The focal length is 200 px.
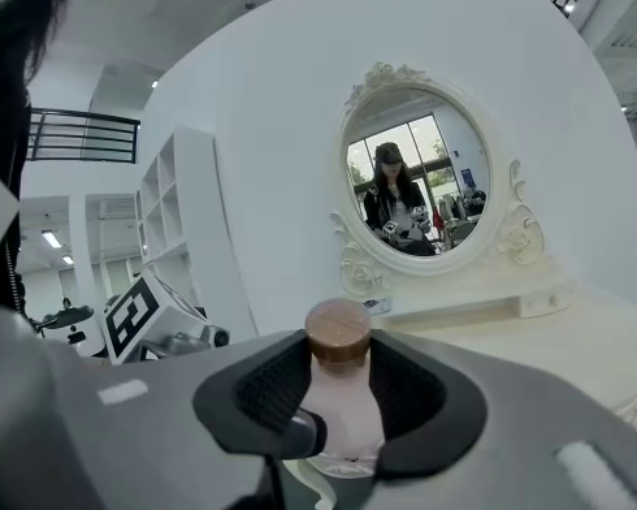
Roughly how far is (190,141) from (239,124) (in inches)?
12.31

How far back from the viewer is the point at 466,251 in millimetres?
470

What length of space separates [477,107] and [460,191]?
0.26 metres

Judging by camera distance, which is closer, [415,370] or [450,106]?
[415,370]

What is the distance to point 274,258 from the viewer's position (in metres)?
0.91

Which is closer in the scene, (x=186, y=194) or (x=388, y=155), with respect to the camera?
(x=388, y=155)

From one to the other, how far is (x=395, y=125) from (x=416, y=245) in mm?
403

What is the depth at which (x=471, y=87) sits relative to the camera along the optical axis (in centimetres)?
35.0

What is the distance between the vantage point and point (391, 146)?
55.4cm

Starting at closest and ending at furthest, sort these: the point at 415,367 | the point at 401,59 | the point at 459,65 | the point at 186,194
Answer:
the point at 415,367, the point at 459,65, the point at 401,59, the point at 186,194

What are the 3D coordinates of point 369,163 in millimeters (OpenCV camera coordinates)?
(169, -306, 597)

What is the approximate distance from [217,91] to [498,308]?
5.909 ft

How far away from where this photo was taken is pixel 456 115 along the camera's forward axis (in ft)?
1.38

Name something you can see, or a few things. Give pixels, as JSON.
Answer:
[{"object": "small bottle", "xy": [343, 413]}]

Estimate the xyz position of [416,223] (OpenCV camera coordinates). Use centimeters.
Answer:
(31.2, -9.8, 57.3)

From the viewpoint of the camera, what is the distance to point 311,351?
10.4 cm

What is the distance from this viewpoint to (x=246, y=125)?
87.3 centimetres

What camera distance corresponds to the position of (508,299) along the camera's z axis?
0.39 meters
